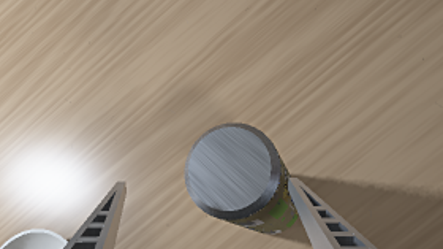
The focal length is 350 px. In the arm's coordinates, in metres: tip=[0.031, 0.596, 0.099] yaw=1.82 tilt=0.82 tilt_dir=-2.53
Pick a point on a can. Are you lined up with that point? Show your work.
Can: pixel (241, 178)
Where the gripper would land if lowered vertically: (213, 188)
Gap right in the picture ≈ 0.015 m
Gap up in the picture ≈ 0.003 m
Picture right, in the arm's axes = (cos(yaw), sin(yaw)) = (cos(1.82), sin(1.82)) = (-0.247, 0.969)
Picture up, in the arm's axes = (-sin(yaw), cos(yaw)) = (-0.969, -0.247)
Move = gap right × picture right + gap up × picture up = 0.015 × (-0.247, 0.969) + 0.003 × (-0.969, -0.247) = (-0.007, 0.014) m
New position = tip + move = (0.031, 0.596) + (-0.007, 0.014) = (0.024, 0.610) m
Distance to move = √((-0.007)² + 0.014²) = 0.016 m
Lined up (within 0.02 m)? 0.016 < 0.02, so yes
